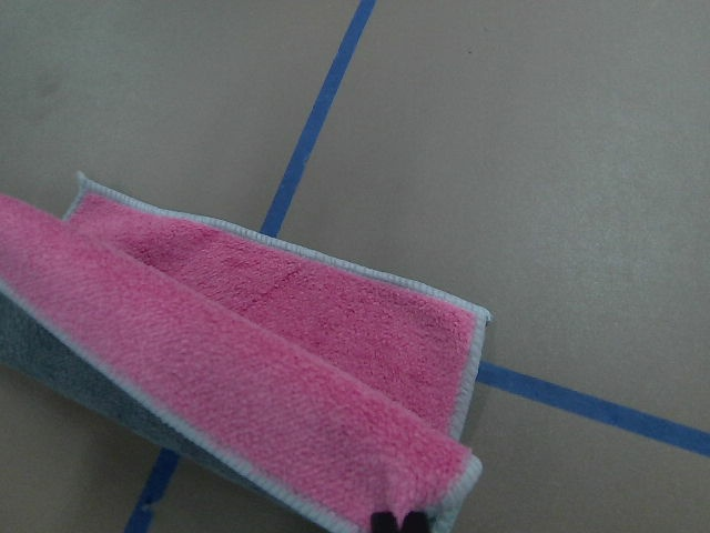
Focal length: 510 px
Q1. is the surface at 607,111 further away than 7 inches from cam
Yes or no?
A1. yes

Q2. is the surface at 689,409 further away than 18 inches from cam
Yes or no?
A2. no

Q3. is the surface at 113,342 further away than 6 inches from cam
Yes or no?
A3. yes

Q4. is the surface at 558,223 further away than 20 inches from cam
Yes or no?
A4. no

